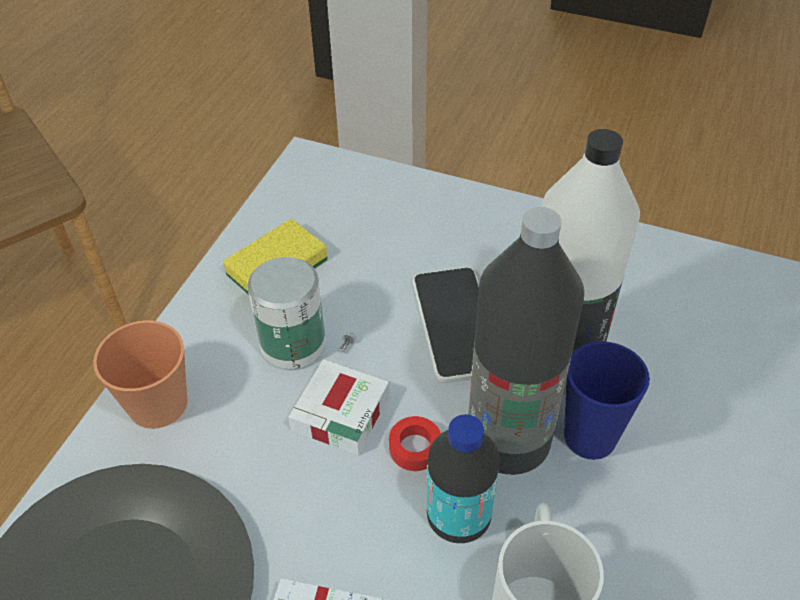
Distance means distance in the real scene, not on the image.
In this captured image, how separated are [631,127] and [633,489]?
194.9 centimetres

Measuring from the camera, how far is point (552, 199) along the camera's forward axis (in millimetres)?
784

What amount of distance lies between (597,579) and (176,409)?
0.458 meters

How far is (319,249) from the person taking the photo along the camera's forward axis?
1054mm

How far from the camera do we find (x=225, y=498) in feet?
2.767

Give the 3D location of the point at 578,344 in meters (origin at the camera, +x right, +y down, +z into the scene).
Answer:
(0.179, 0.045, 0.875)

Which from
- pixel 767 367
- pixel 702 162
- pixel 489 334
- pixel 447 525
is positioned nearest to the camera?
pixel 489 334

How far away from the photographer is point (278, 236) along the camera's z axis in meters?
1.069

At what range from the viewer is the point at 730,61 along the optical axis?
9.323ft

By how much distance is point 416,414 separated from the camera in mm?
926

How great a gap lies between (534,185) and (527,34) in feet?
2.534

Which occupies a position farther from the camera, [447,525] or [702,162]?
[702,162]

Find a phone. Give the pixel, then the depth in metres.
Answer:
[449, 319], 1.002 metres

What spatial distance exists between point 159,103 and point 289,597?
2.240 metres

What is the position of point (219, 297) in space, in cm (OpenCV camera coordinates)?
(-21.5, -0.3, 103.9)

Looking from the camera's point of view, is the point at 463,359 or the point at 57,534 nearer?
the point at 57,534

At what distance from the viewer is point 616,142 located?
0.733 meters

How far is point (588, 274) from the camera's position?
2.615 feet
